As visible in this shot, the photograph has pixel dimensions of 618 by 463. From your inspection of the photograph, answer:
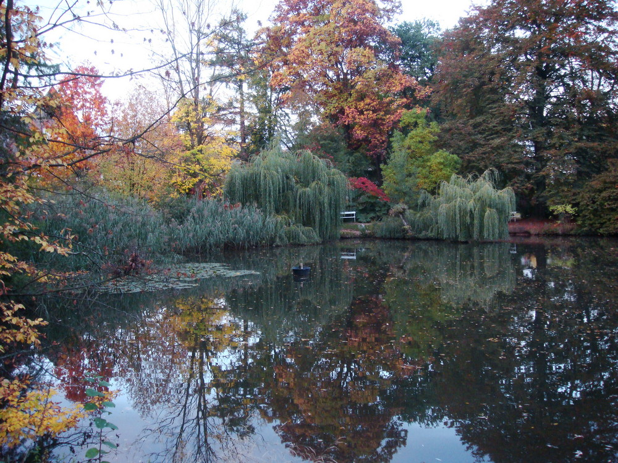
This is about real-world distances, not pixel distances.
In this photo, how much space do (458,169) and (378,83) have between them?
21.5 feet

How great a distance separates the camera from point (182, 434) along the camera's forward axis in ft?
10.9

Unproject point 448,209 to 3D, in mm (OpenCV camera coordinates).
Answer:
(5490, -864, 17859)

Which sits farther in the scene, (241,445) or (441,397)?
(441,397)

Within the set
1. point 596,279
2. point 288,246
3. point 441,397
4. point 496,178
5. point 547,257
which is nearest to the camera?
point 441,397

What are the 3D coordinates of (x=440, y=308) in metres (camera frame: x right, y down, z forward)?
(2.00, 1.17, 6.86)

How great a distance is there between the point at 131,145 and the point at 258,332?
3087 millimetres

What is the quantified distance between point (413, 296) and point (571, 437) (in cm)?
467

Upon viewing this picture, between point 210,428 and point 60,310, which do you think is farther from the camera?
point 60,310

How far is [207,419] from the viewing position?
11.5 feet

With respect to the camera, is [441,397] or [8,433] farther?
[441,397]

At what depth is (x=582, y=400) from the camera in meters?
3.69

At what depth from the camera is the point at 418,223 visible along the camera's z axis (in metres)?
19.8

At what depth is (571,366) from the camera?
442 centimetres

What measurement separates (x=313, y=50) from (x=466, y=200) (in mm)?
12249

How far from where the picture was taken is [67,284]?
6891 mm

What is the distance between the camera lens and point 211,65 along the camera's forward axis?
70.1 ft

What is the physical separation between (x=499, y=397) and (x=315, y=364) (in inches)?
67.3

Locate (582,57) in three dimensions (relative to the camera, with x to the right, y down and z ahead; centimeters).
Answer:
(1220, -776, 2022)

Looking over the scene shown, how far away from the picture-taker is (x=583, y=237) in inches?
792

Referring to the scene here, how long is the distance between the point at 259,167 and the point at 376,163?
37.0 ft

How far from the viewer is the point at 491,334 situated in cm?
548

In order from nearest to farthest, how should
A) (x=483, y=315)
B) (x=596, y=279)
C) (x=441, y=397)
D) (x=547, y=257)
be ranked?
(x=441, y=397), (x=483, y=315), (x=596, y=279), (x=547, y=257)
